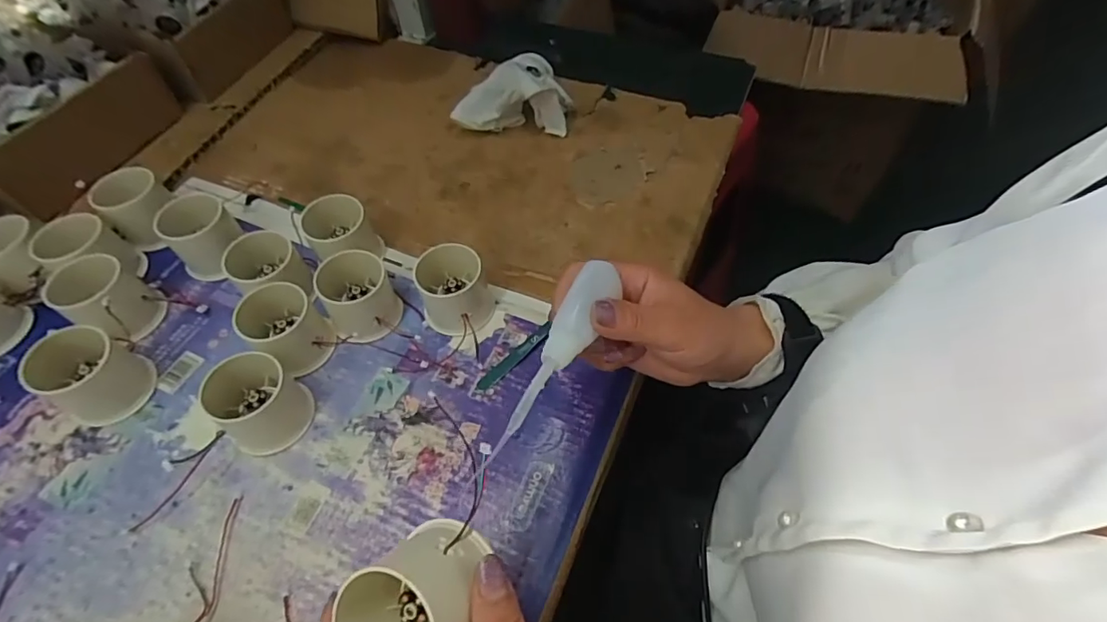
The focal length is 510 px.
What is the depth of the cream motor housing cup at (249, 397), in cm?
34.7
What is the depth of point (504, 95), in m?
0.51
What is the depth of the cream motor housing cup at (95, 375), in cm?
35.3
